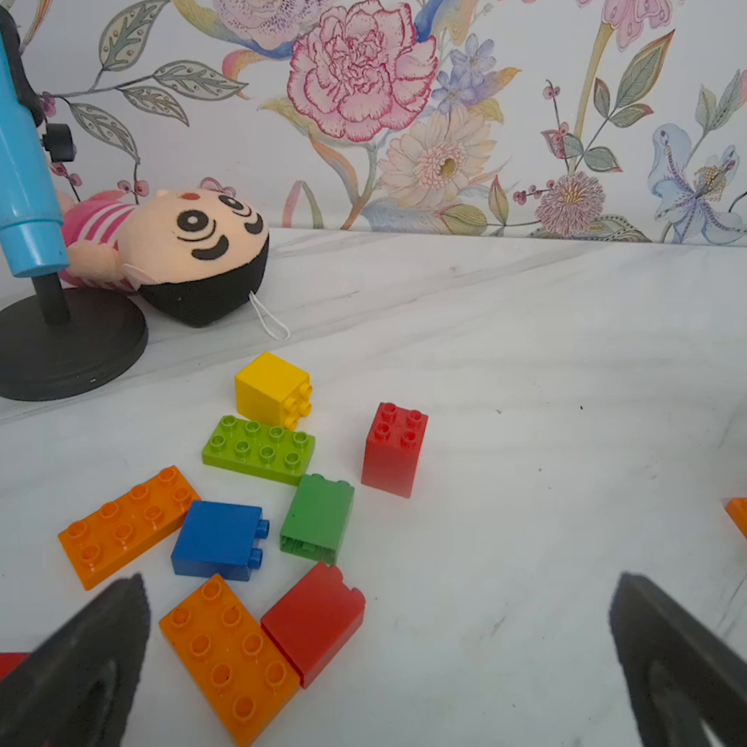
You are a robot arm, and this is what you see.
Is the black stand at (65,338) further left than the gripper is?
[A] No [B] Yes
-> B
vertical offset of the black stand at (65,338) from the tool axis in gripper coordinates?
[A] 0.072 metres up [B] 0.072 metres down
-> B
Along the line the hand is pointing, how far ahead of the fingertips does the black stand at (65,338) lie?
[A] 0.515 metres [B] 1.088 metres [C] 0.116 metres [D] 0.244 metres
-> D
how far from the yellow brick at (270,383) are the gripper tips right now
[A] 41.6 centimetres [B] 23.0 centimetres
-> B
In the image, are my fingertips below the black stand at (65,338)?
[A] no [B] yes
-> B
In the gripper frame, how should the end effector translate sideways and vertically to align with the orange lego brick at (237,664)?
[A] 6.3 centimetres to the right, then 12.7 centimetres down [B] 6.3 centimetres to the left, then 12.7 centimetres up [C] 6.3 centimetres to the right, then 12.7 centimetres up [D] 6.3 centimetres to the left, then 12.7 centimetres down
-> D
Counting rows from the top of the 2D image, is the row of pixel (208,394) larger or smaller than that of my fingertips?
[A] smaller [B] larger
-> A
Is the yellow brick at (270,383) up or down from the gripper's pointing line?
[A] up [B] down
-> B
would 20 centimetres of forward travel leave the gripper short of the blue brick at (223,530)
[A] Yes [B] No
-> B
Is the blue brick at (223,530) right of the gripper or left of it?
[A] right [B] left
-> B
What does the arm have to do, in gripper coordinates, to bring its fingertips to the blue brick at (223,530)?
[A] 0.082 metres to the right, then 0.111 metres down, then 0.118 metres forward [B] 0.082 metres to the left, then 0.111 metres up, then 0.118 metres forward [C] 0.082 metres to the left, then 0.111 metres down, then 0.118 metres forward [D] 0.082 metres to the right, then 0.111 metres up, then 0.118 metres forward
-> C
